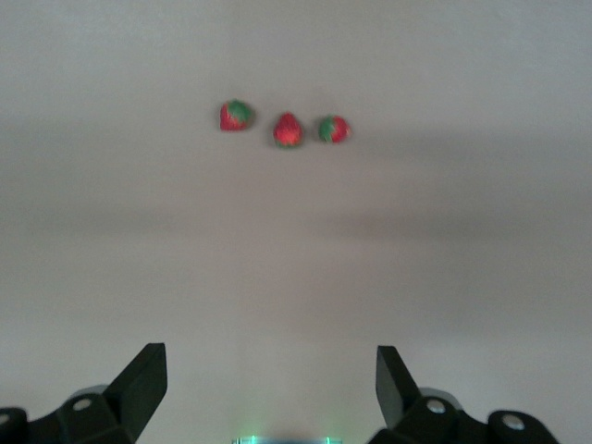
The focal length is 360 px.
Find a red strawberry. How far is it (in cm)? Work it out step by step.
Position in the image: (289, 129)
Endpoints: (287, 113), (287, 147)
Span in the image = 147 − 113 = 34 px
Actual span ≈ 3.8 cm
Depth = focal length × actual span / span in the image = 360 × 3.8 / 34 = 40.2 cm
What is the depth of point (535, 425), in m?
0.095
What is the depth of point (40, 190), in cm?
43.4
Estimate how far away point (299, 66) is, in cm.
38.5
